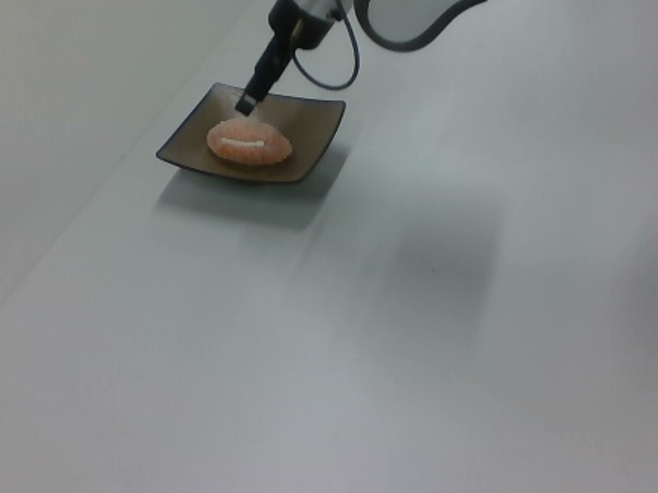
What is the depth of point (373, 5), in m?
0.948
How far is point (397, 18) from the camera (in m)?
0.943
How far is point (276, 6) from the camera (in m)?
1.111
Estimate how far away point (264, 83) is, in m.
1.113
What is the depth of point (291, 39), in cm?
110.7
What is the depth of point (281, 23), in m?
1.103
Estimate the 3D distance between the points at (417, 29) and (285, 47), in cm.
21.2
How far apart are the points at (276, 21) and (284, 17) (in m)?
0.014
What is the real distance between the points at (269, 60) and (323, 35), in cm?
7.5
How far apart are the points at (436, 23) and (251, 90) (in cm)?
26.8
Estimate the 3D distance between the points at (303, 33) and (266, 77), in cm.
6.9
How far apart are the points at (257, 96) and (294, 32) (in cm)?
9.1
